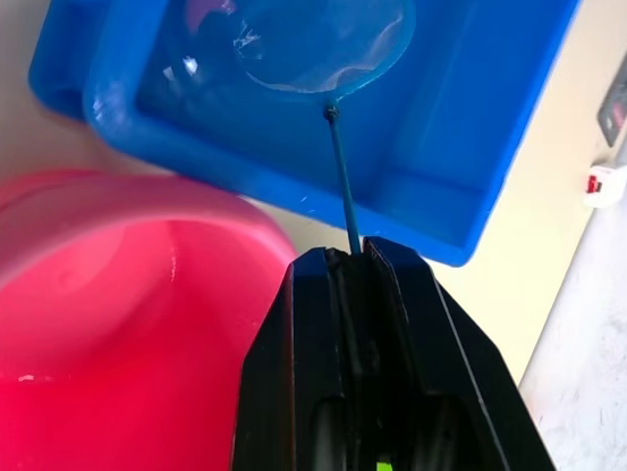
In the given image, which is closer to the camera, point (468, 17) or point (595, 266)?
point (468, 17)

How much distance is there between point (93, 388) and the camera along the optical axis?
16.7 centimetres

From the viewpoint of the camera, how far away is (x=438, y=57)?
246mm

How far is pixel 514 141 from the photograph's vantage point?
0.731ft

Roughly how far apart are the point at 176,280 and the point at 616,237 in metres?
0.569

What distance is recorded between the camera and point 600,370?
54.3 cm

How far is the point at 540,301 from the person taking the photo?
0.498m

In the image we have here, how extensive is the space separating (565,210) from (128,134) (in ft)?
1.573

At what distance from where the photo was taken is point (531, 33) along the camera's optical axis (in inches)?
8.83

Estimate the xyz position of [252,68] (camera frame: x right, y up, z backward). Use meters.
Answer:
(-0.023, 0.062, -0.166)

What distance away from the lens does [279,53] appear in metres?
0.166

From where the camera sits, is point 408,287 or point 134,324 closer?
point 408,287

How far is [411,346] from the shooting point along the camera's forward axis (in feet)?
0.192

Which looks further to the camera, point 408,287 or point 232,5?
point 232,5

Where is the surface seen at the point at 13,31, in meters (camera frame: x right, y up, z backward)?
(-0.086, 0.059, -0.125)

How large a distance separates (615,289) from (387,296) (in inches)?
23.79

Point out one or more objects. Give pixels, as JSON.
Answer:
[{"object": "net", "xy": [318, 28]}]

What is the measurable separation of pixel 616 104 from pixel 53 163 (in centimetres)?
55.7
